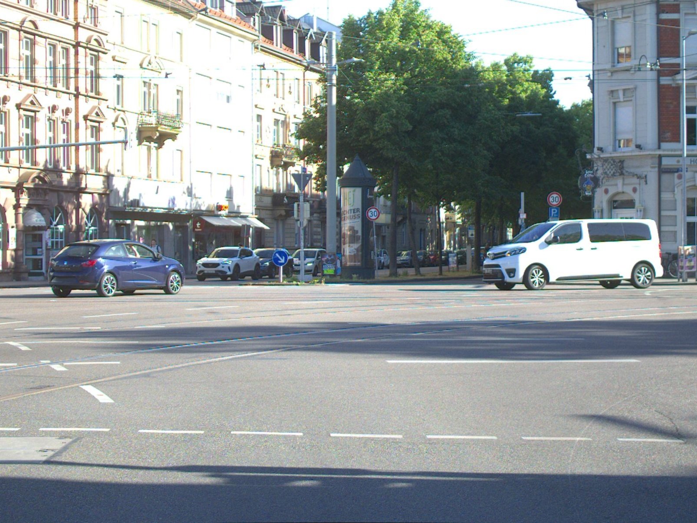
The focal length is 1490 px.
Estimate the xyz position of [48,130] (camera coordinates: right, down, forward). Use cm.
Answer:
(-1400, -604, 6938)

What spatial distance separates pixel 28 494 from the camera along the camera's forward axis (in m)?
8.35

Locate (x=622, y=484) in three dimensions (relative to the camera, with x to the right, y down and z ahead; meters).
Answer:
(1.68, 1.36, 9.17)

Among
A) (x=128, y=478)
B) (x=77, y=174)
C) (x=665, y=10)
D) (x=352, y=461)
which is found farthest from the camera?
(x=77, y=174)

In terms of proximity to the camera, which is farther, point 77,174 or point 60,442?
point 77,174

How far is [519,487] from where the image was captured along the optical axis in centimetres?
893

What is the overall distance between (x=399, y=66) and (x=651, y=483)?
203 feet

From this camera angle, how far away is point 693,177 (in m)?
57.6

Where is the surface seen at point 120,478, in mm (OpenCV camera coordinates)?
(-1369, 1295, 8970)

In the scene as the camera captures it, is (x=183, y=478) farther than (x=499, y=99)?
No

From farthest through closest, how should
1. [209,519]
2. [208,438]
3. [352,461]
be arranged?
[208,438] → [352,461] → [209,519]

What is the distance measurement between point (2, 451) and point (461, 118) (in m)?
60.1

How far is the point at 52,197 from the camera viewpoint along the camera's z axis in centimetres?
6898

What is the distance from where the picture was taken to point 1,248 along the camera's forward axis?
6100 cm

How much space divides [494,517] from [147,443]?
3229 mm

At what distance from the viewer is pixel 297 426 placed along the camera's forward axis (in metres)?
11.4

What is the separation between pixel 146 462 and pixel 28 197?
194 feet

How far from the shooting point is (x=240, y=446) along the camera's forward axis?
33.5 feet

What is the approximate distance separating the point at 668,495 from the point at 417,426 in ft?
10.2

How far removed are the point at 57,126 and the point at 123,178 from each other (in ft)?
23.5

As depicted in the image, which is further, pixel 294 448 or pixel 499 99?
pixel 499 99

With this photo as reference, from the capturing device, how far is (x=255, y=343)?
19541 mm

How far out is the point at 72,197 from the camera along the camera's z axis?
71538 millimetres
